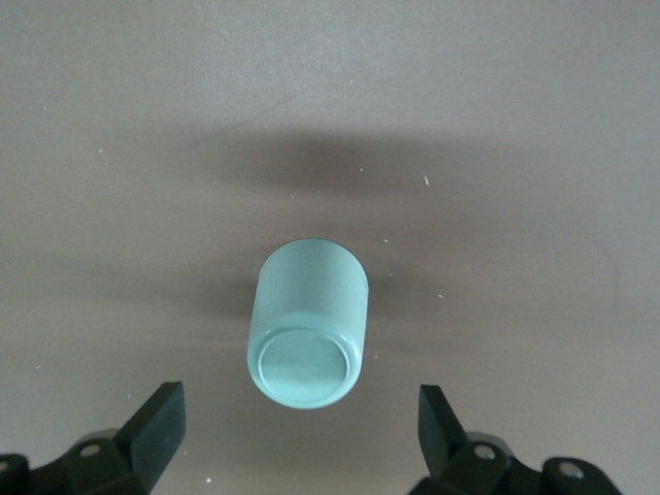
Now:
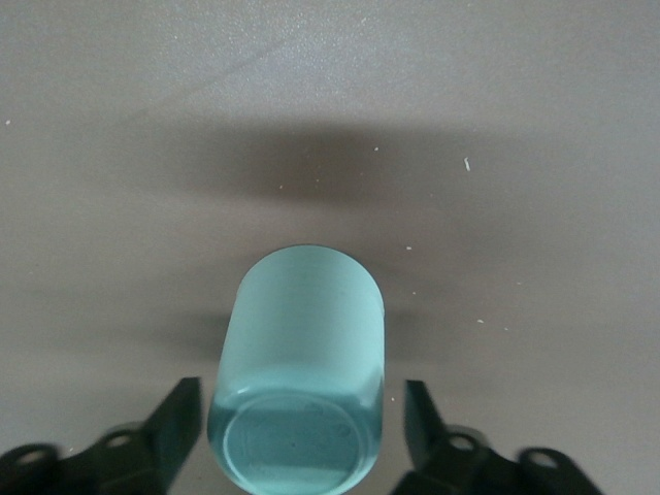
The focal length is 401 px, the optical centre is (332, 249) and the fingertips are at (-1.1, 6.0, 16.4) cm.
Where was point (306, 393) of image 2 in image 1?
[312, 330]
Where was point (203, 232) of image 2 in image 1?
[235, 229]
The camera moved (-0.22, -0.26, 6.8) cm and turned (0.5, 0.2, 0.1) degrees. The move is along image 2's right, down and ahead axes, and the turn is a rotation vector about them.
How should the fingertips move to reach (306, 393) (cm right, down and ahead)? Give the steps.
Same point in image 1: (312, 330)
Lens distortion: small
Without the rotation = (312, 330) rotated by (-0.5, -0.2, -0.1) degrees = (311, 334)
Shift in y = 334 - 393 = -59 px
Pixels from centre = 334 - 249 = 85 px
Depth = (focal length * move down - pixels from centre * move ahead) / shift = (401 * (-0.26) - 85 * 6.8) / (-59) = (-104.26 - 578) / (-59) = -682.26 / (-59) = 11.6 cm
Right of the camera = (x - centre x) * depth / focal length = (306 - 332) * 11.6 / 401 = -0.8 cm
Down from the camera = (y - centre y) * depth / focal length = (393 - 249) * 11.6 / 401 = 4.2 cm
Offset = (right, down, depth) - fingertips = (-0.8, 4.2, 11.6) - (-1.1, 6.0, 16.4) = (0.3, -1.8, -4.8) cm
Would closing now pinch that exact spot? no
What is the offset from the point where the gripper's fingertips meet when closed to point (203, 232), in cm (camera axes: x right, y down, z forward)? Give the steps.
Same point in image 1: (235, 229)
Lens distortion: small
Without the rotation = (235, 229) rotated by (-0.5, -0.2, -0.1) degrees = (234, 233)
Shift in x = 234 - 203 = 31 px
Pixels from centre = 234 - 332 = -98 px
Depth = (focal length * move right - pixels from centre * move ahead) / shift = (401 * (-0.22) - (-98) * 6.8) / 31 = (-88.22 - (-666.4)) / 31 = 578.18 / 31 = 18.7 cm
Right of the camera = (x - centre x) * depth / focal length = (203 - 332) * 18.7 / 401 = -6.0 cm
Down from the camera = (y - centre y) * depth / focal length = (232 - 249) * 18.7 / 401 = -0.8 cm
Offset = (right, down, depth) - fingertips = (-6.0, -0.8, 18.7) - (-1.1, 6.0, 16.4) = (-4.9, -6.8, 2.3) cm
Would closing now pinch that exact spot? no
